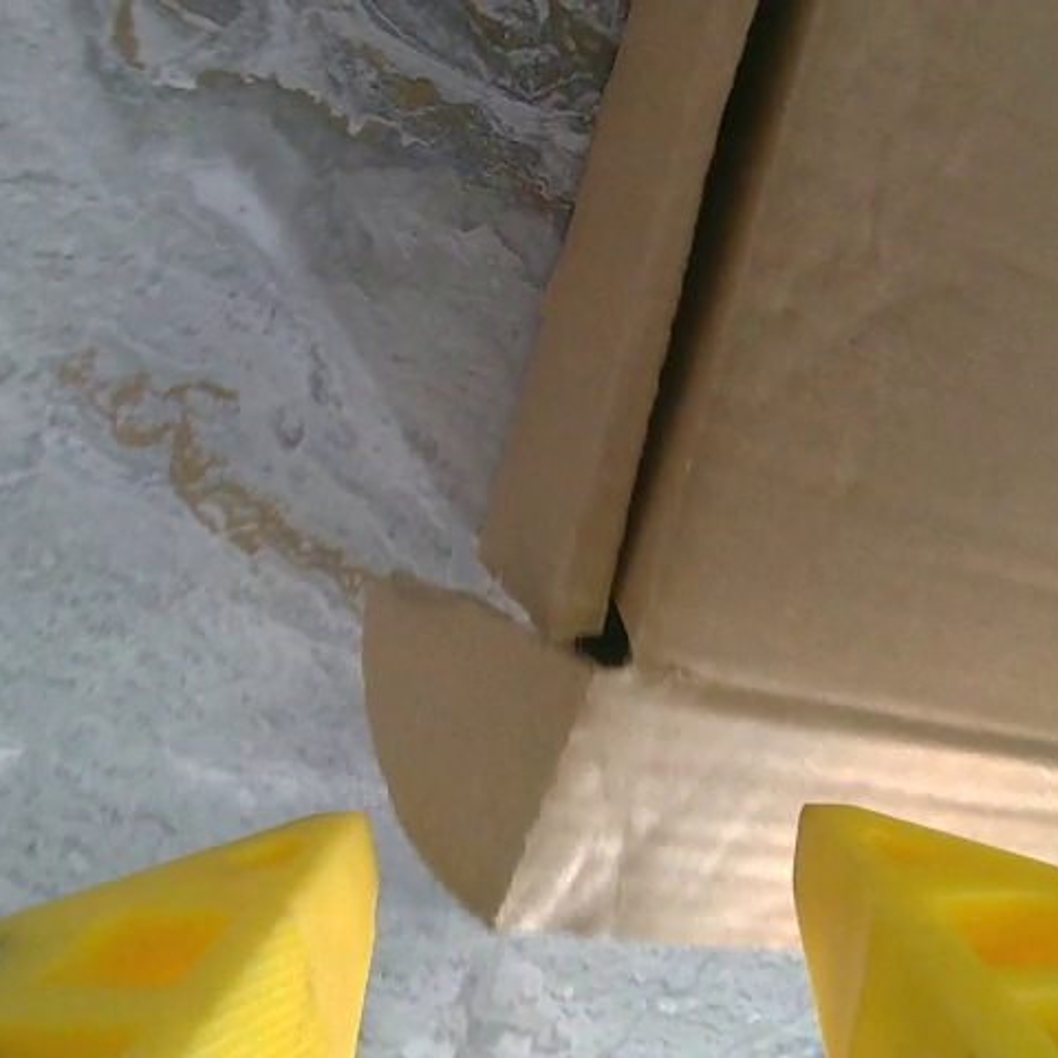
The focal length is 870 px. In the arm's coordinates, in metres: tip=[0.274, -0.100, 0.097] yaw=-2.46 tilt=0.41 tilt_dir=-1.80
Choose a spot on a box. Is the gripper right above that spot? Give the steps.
Box: pixel (882, 457)
Where the gripper would land: (508, 736)
Error right in the image ≈ 0.056 m
Error up in the image ≈ 0.039 m
Image right, in the arm's axes = (cos(yaw), sin(yaw)) = (cos(-2.46), sin(-2.46)) = (-0.777, -0.630)
Image up, in the arm's axes = (-sin(yaw), cos(yaw)) = (0.630, -0.777)
Move = error right * image right + error up * image up = 0.056 * (-0.777, -0.630) + 0.039 * (0.630, -0.777) = (-0.019, -0.066) m
New position = tip + move = (0.274, -0.100) + (-0.019, -0.066) = (0.255, -0.166) m
Distance to move = sqrt((-0.019)^2 + (-0.066)^2) = 0.069 m
Lined up (within 0.02 m)? 0.069 >= 0.02, so no
